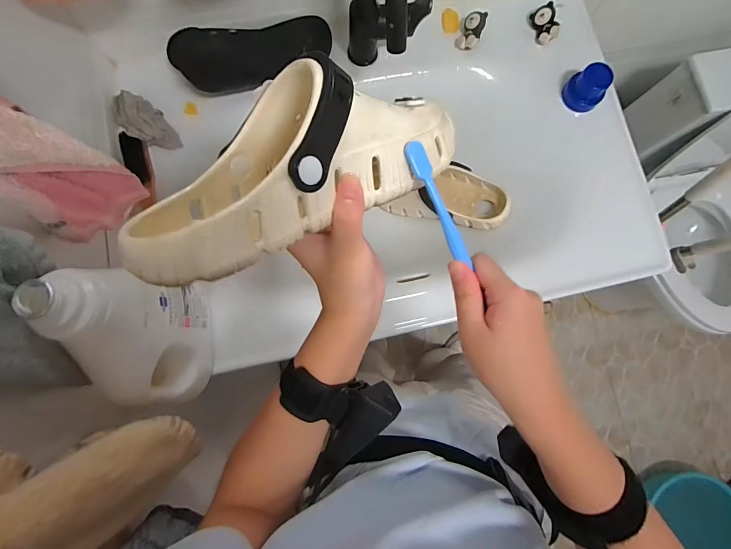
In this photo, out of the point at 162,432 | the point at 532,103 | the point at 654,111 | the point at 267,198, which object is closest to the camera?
the point at 267,198

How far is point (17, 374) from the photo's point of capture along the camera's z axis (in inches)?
10.66

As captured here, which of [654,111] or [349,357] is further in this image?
[654,111]

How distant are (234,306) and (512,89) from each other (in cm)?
59.4

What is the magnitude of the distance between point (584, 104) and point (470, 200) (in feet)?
0.755

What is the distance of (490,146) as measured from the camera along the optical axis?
65.3cm

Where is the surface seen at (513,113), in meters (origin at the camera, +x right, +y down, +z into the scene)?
(0.264, -0.286, 0.628)

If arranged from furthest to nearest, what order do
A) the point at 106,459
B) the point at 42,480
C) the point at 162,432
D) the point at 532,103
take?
1. the point at 532,103
2. the point at 162,432
3. the point at 106,459
4. the point at 42,480

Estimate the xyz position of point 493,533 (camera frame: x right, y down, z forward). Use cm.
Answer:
(9.8, 19.9, 27.1)

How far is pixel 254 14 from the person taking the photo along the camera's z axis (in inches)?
21.45

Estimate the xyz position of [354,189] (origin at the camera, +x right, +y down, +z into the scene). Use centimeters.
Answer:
(-0.7, -5.3, 22.0)

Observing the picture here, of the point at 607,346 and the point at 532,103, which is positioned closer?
the point at 532,103

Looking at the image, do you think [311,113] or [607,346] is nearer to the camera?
[311,113]

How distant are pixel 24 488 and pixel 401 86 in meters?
0.649

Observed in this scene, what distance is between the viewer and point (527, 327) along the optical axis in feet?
0.787

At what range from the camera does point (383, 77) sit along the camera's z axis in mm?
589

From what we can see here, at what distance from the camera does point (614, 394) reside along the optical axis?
133.2cm

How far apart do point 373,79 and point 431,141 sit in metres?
0.407

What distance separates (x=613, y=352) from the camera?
53.13 inches

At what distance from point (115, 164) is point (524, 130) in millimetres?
623

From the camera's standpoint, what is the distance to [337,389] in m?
0.285

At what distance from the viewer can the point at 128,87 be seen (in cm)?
53.3

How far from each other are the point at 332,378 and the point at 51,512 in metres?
0.200
